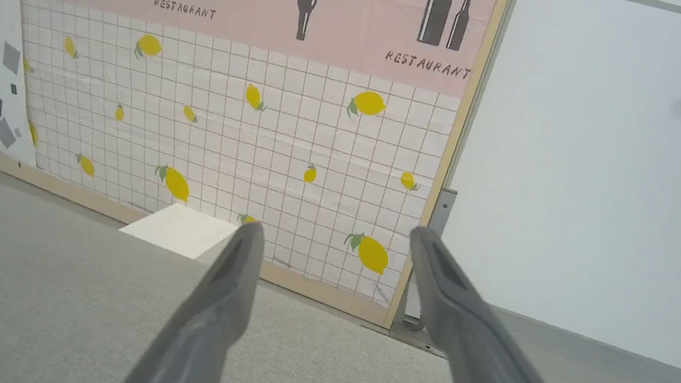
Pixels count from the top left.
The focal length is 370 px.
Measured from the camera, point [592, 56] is 83.6 cm away.
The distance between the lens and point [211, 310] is 7.0 cm.
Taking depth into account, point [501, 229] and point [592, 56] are 45.2 cm apart.
